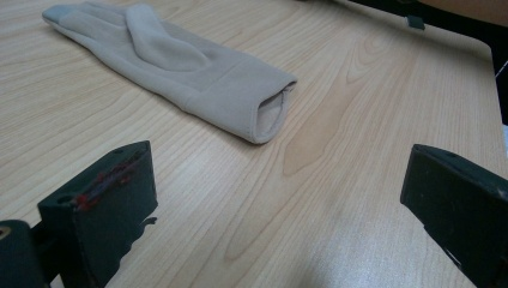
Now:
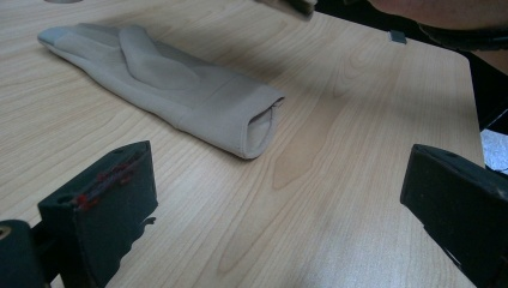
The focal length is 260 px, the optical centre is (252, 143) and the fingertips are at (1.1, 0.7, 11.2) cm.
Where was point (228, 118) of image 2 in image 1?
[238, 102]
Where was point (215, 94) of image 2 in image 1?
[224, 76]
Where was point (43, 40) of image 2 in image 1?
[48, 18]
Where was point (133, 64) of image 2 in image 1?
[140, 44]
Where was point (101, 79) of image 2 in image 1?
[106, 59]
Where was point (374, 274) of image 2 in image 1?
[388, 266]
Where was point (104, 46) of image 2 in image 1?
[110, 25]
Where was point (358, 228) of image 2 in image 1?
[372, 218]
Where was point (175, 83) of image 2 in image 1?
[183, 64]
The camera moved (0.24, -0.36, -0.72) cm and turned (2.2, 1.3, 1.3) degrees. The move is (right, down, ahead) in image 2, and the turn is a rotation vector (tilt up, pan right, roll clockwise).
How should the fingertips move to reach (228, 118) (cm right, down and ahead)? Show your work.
Same point in image 1: (238, 102)
Lens distortion: small
Without the rotation = (238, 102) rotated by (-2.2, -1.3, -1.3) degrees = (231, 113)
Disparity in y = 113 - 118 = -5 px, too small to triangulate
Estimated depth ≈ 19.0 cm
Right of the camera = (x - centre x) * depth / focal length = (228 - 252) * 19.0 / 260 = -1.8 cm
Down from the camera = (y - centre y) * depth / focal length = (118 - 143) * 19.0 / 260 = -1.8 cm
From the fingertips = (right, down, depth) - fingertips = (-1.8, -1.8, 19.0) - (1.1, 0.7, 11.2) = (-2.9, -2.5, 7.8) cm
Between the fingers? no
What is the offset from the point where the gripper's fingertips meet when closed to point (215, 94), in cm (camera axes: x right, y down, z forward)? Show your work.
Same point in image 1: (224, 76)
Lens distortion: small
Without the rotation = (224, 76) rotated by (-2.2, -1.3, -1.3) degrees = (217, 87)
Disparity in y = 87 - 94 = -7 px, too small to triangulate
Estimated depth ≈ 21.4 cm
Right of the camera = (x - centre x) * depth / focal length = (215 - 252) * 21.4 / 260 = -3.0 cm
Down from the camera = (y - centre y) * depth / focal length = (94 - 143) * 21.4 / 260 = -4.0 cm
From the fingertips = (right, down, depth) - fingertips = (-3.0, -4.0, 21.4) - (1.1, 0.7, 11.2) = (-4.1, -4.7, 10.2) cm
Between the fingers? no
